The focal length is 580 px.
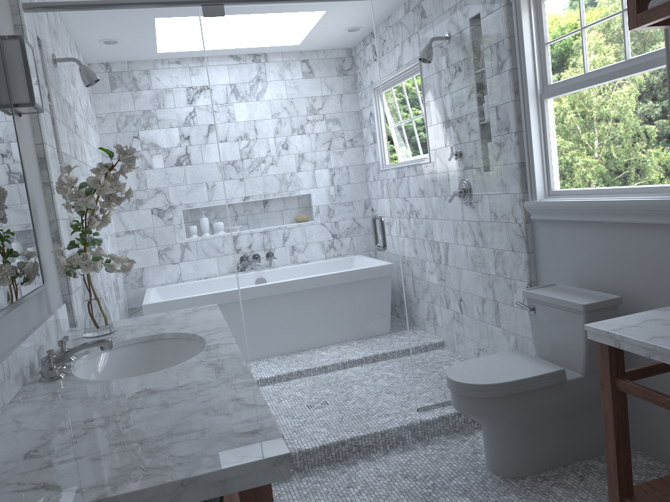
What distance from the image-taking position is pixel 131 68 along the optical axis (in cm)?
734

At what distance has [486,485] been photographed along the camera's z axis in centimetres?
246

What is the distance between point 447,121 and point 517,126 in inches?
136

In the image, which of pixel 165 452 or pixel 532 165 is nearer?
pixel 165 452

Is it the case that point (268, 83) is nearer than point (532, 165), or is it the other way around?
point (532, 165)

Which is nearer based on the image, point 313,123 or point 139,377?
point 139,377

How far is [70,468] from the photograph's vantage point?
42.4 inches

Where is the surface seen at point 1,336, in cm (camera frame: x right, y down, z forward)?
(-92, 24, 161)

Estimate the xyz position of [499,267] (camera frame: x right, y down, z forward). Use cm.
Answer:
(161, 16, 567)

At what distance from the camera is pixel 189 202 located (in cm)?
678

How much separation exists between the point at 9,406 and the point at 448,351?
193 inches

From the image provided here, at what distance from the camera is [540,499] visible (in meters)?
2.31

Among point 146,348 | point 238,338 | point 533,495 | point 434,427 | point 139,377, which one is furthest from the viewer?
point 238,338

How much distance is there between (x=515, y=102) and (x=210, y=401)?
2.37 metres

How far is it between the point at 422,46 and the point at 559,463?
5.52 meters

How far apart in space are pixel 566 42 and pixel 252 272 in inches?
442

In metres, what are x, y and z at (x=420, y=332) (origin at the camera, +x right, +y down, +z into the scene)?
(0.91, 0.87, 6.18)

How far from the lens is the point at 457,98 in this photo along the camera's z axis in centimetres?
642

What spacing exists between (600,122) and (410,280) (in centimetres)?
938

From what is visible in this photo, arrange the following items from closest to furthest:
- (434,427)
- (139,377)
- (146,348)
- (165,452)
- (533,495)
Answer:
(165,452) < (139,377) < (146,348) < (533,495) < (434,427)

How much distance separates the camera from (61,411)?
1.41m

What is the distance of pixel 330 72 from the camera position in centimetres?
767

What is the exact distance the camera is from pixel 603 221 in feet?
8.36
